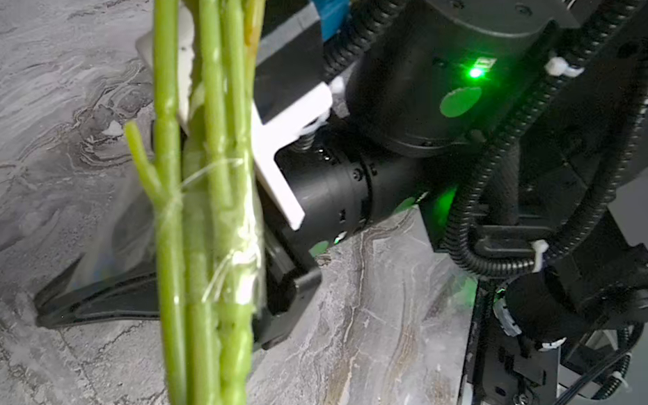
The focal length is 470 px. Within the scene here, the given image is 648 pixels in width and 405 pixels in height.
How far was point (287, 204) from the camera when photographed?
0.589 feet

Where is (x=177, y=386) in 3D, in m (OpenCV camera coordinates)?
(-0.024, 0.028, 0.070)

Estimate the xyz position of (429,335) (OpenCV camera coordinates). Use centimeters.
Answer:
(9.3, 11.7, 45.7)

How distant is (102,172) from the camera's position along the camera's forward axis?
41.0 centimetres

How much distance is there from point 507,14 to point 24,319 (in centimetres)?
34.5

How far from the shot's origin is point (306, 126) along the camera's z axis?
0.562ft

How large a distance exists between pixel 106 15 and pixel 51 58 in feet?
0.30

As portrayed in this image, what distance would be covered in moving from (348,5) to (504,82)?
7.3 centimetres

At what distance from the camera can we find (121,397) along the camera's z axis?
314 mm

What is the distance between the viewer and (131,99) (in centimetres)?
47.0

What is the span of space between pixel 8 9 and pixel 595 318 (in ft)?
2.05

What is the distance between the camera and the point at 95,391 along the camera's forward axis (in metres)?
0.31

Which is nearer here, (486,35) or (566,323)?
(486,35)

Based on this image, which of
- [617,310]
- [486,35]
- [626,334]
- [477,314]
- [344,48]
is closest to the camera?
[344,48]

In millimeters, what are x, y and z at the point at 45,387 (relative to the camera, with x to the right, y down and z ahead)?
(-202, 125, 294)

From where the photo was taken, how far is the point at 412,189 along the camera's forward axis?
224mm

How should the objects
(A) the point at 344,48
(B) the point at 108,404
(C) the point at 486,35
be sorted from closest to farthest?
(A) the point at 344,48
(C) the point at 486,35
(B) the point at 108,404

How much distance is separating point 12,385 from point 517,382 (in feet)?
1.40

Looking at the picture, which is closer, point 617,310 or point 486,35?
point 486,35

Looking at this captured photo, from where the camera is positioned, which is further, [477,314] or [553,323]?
[477,314]

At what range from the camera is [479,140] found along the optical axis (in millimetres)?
216

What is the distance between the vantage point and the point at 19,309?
314mm

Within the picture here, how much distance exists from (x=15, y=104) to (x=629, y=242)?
48.2 centimetres
